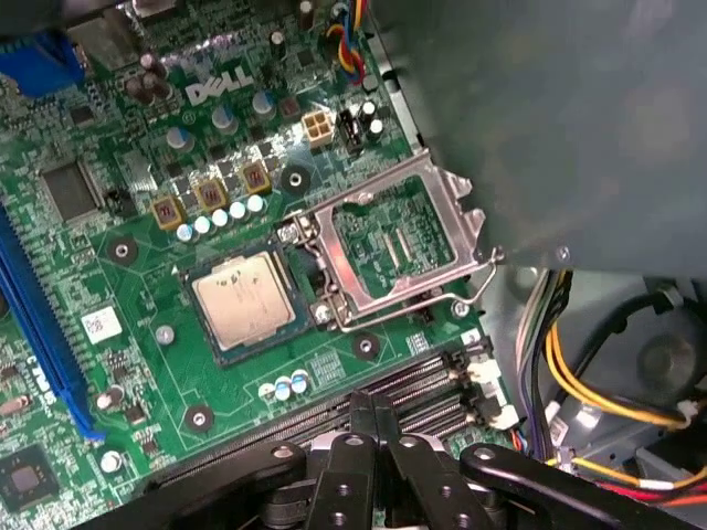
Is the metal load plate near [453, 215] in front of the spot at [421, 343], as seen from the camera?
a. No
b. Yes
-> b
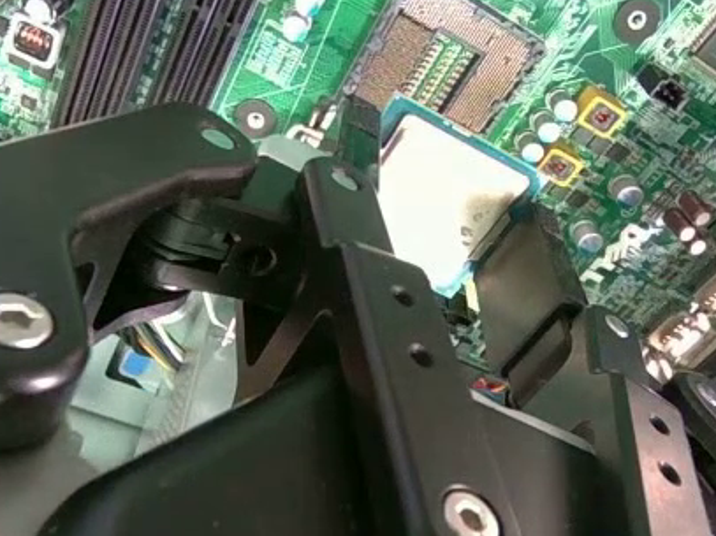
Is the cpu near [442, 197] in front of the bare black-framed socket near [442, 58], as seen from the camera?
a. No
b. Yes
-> b
